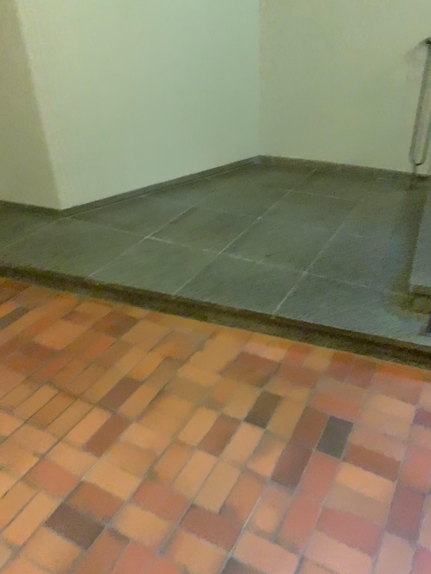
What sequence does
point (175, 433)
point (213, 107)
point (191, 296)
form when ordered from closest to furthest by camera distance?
point (175, 433)
point (191, 296)
point (213, 107)

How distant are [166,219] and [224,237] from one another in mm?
510

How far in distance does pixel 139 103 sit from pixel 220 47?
2.72 ft

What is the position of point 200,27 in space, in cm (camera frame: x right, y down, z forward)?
(-11, -189, 357)

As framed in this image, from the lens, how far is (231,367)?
225 cm

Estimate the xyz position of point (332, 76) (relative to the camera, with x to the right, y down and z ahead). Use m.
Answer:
(0.93, -1.61, 3.77)

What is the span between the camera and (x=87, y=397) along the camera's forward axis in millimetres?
2129

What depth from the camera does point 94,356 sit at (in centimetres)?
237

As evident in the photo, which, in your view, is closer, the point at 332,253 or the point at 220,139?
the point at 332,253

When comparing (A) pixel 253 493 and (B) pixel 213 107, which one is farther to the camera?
(B) pixel 213 107

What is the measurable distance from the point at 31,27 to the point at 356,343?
2592mm

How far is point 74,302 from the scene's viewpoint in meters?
2.77

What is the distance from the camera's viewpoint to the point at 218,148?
4125mm

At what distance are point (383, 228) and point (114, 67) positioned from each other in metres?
2.11

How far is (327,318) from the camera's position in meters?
2.31

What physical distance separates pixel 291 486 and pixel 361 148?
3023 mm

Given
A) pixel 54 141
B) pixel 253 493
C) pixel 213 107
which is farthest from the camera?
pixel 213 107

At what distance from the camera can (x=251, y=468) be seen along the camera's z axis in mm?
1768

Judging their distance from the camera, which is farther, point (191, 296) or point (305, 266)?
point (305, 266)

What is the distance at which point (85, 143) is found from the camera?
132 inches

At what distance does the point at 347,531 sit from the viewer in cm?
155

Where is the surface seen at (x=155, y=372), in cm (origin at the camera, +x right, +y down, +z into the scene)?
(-28, 43, 225)

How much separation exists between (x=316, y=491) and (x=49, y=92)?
2.78m
